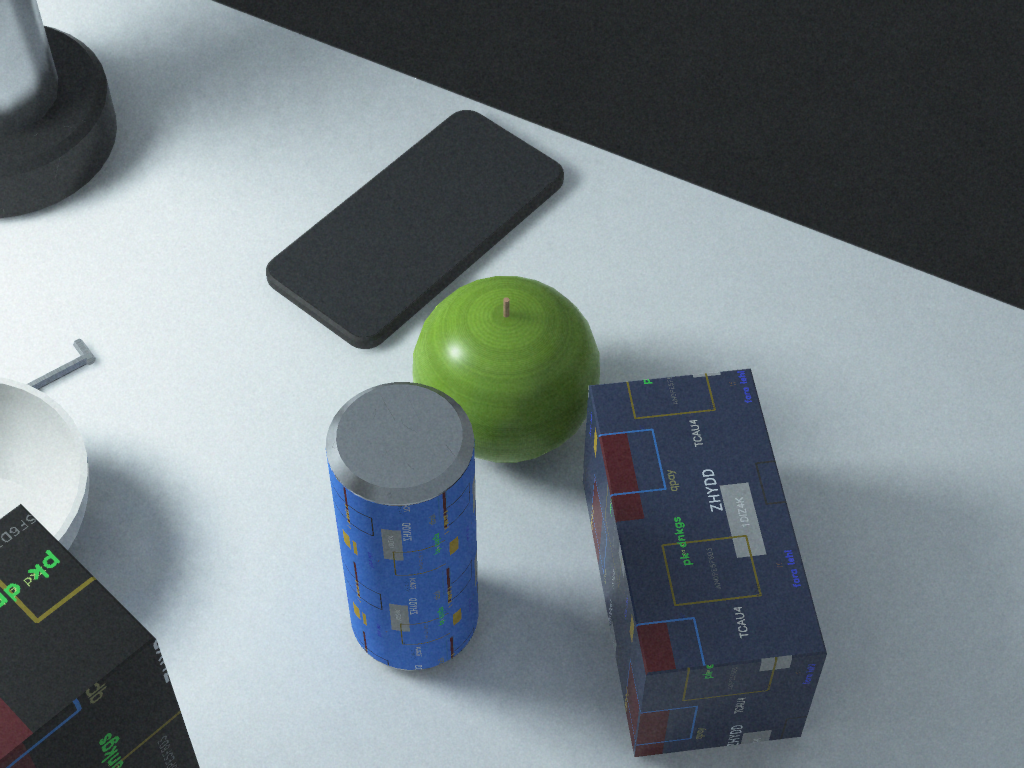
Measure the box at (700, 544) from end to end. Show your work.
Actual span ≈ 14.9 cm
Edges: (669, 377), (737, 744)
Apparent span = √((737 − 669)² + (744 − 377)²) = 373 px
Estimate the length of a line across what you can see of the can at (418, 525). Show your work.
Actual span ≈ 5.1 cm
Edges: (337, 528), (475, 524)
Apparent span = √((475 − 337)² + (528 − 524)²) = 138 px
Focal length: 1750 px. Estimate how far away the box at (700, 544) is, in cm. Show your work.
Depth = focal length × actual span / apparent span = 1750 × 14.9 / 373 = 69.9 cm
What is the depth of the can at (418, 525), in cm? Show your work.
Depth = focal length × actual span / apparent span = 1750 × 5.1 / 138 = 64.7 cm
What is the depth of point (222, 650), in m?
0.719
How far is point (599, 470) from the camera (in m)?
0.706
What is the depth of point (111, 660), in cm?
51.0
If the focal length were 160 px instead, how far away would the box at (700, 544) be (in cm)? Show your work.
Depth = focal length × actual span / apparent span = 160 × 14.9 / 373 = 6.4 cm
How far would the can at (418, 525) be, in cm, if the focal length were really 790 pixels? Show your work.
Depth = focal length × actual span / apparent span = 790 × 5.1 / 138 = 29.2 cm
